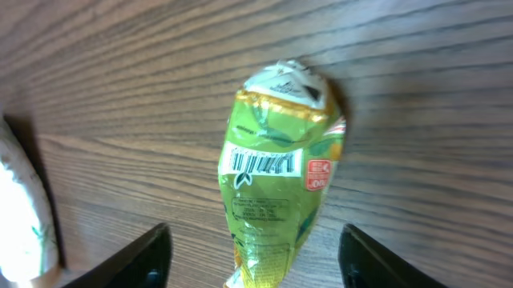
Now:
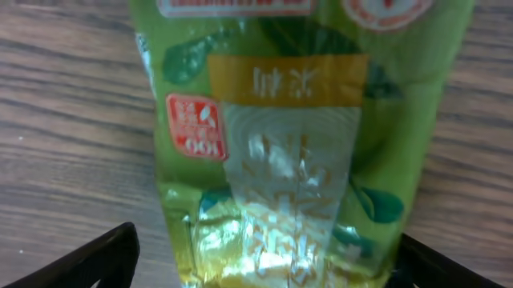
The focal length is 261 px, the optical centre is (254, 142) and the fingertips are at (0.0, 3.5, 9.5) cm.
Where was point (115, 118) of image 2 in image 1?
[218, 187]
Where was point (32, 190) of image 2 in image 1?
[180, 224]
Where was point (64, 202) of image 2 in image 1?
[194, 231]
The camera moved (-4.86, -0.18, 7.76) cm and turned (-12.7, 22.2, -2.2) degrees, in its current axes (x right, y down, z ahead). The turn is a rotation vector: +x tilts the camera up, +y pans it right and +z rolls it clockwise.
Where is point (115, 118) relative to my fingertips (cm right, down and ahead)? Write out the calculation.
In image 1: (218, 187)
Lens distortion: small, but there's too little parallax to triangulate reliably
Depth by eye ≈ 9.1 cm
Right of the camera = (x − centre x) × depth / focal length = (115 − 254) × 9.1 / 261 = -4.8 cm
Down from the camera = (y − centre y) × depth / focal length = (118 − 142) × 9.1 / 261 = -0.8 cm
Offset = (right, down, depth) − fingertips = (-4.8, -0.8, 9.1) − (0.0, 3.5, 9.5) = (-4.8, -4.3, -0.4) cm
Between the fingers? no
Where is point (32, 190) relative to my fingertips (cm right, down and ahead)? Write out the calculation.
In image 1: (180, 224)
Lens distortion: small, but there's too little parallax to triangulate reliably
Depth by eye ≈ 11.0 cm
Right of the camera = (x − centre x) × depth / focal length = (32 − 254) × 11.0 / 261 = -9.4 cm
Down from the camera = (y − centre y) × depth / focal length = (190 − 142) × 11.0 / 261 = 2.0 cm
Offset = (right, down, depth) − fingertips = (-9.4, 2.0, 11.0) − (0.0, 3.5, 9.5) = (-9.4, -1.5, 1.5) cm
Between the fingers? no
